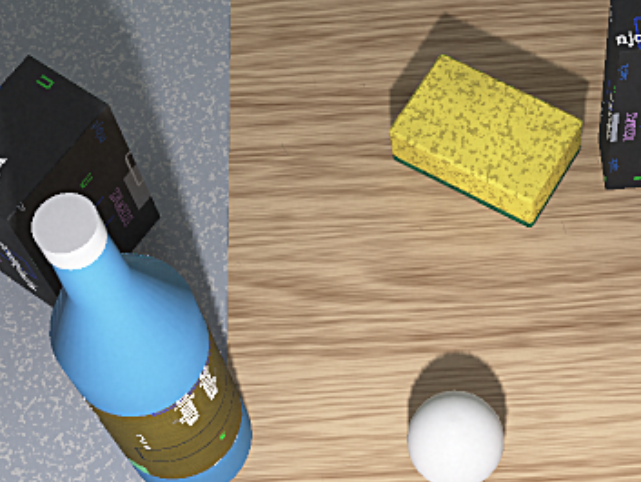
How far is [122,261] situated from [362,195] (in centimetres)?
31.3

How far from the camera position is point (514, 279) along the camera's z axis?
0.99 m

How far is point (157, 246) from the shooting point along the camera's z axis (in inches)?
40.78

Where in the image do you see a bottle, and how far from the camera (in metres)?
(142, 355), 0.778 metres

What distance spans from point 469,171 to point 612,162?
8.9 cm

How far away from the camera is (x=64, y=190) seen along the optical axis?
92.1cm

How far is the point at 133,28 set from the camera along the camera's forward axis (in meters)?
1.11

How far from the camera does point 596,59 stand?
1056mm

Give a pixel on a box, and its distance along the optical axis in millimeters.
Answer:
(37, 162), 899 millimeters

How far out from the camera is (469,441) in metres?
0.90

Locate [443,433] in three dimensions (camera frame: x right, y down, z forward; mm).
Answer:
(70, 109, 898)

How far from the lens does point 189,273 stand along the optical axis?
102.5cm

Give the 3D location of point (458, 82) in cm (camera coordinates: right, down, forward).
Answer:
(8.9, -10.2, 101.6)

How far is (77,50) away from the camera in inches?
43.67
